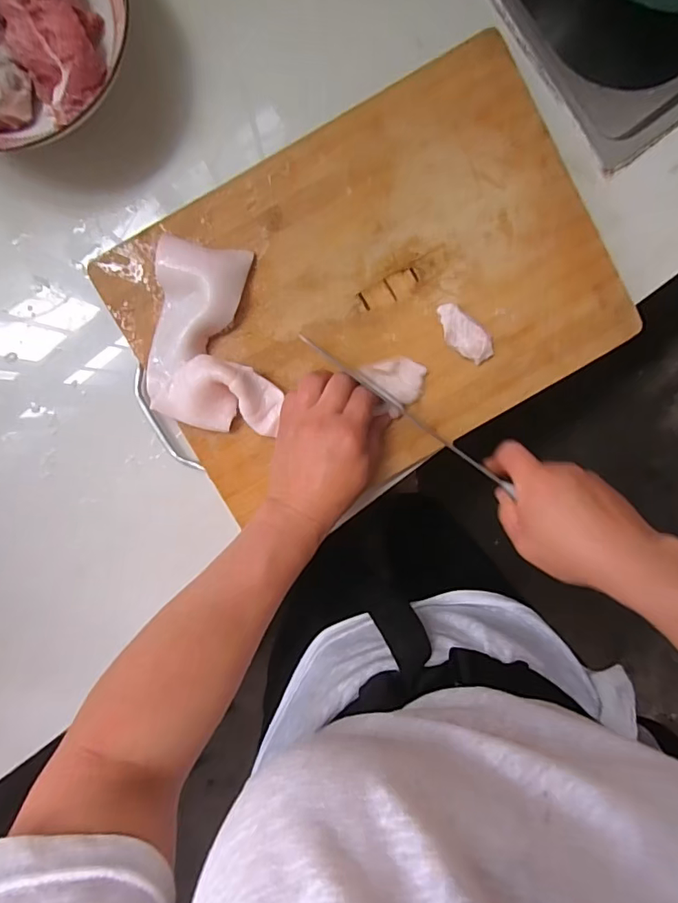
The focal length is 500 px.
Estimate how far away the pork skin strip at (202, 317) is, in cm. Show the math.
Endpoints: (214, 250), (215, 432)
True size ≈ 14.7 cm
Size in the image = √((215 - 214)² + (432 - 250)²) = 182 px
Depth = focal length × true size / size in the image = 500 × 14.7 / 182 = 40.4 cm
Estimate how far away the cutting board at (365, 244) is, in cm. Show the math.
Endpoints: (183, 433), (582, 198)
True size ≈ 39.6 cm
Size in the image = √((582 - 183)² + (433 - 198)²) = 463 px
Depth = focal length × true size / size in the image = 500 × 39.6 / 463 = 42.8 cm
